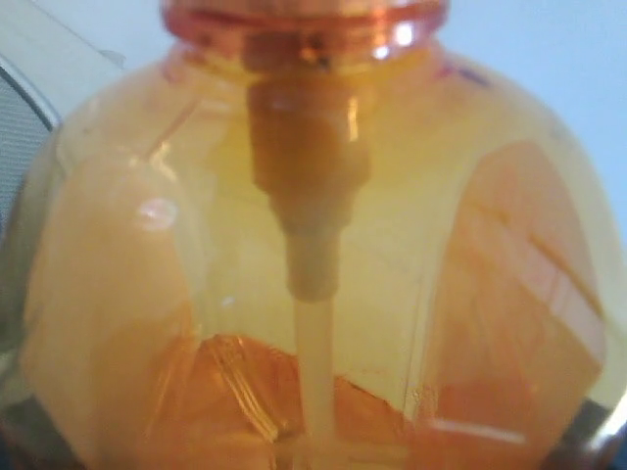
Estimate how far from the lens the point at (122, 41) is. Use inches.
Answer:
about 16.3 inches
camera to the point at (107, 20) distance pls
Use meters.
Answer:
about 0.405 meters
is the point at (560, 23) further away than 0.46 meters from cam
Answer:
no
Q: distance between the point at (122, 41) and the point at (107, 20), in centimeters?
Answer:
about 2.0 centimeters
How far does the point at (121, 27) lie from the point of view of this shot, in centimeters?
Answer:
about 40.8 centimeters
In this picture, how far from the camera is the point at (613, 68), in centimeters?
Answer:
about 35.8 centimeters
